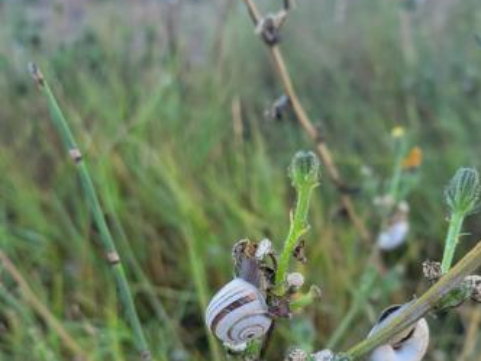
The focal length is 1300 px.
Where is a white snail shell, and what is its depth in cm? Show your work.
Pixel: (238, 313)
Opposite edges: (226, 342), (249, 283)
Apparent size = √((249 - 226)² + (342 - 283)²) = 63 px
Actual size ≈ 1.4 cm
Distance = focal length · actual size / apparent size = 1300 · 1.4 / 63 = 28.9 cm
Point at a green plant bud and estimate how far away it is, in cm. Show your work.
Pixel: (464, 192)
Opposite edges: (459, 213), (468, 167)
Apparent size = √((468 - 459)² + (213 - 167)²) = 47 px
Actual size ≈ 1.0 cm
Distance = focal length · actual size / apparent size = 1300 · 1.0 / 47 = 27.7 cm
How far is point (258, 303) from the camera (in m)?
0.288
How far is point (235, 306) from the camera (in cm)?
28.6
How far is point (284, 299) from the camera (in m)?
0.294
